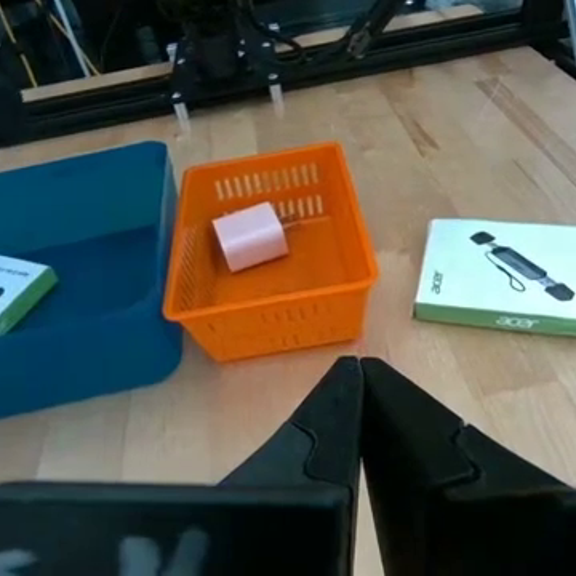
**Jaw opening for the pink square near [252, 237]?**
4.5 centimetres

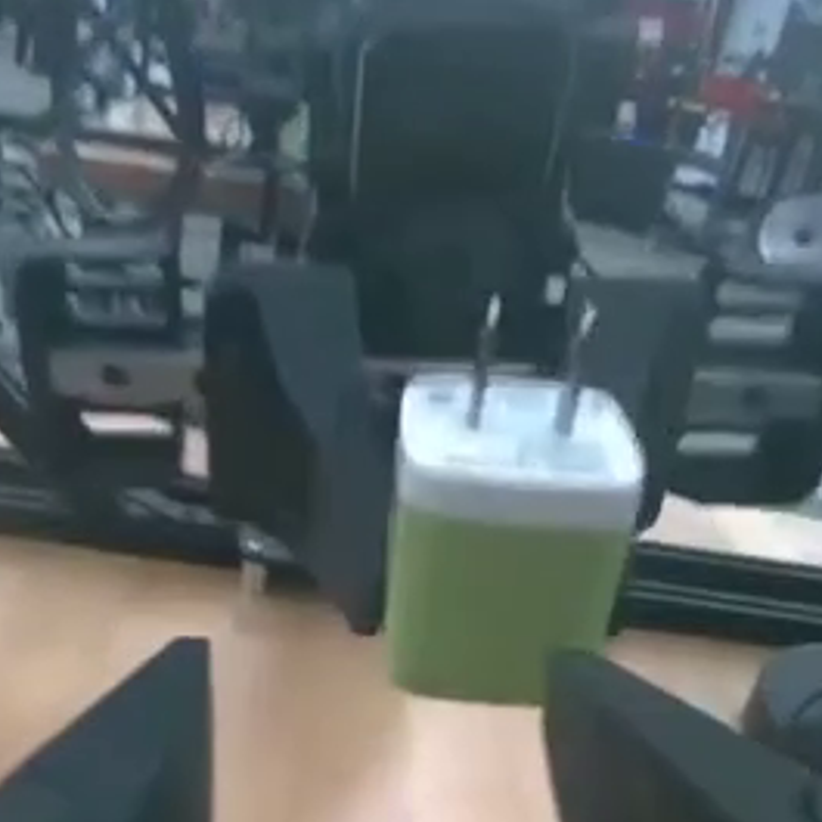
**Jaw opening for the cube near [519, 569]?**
3.3 centimetres

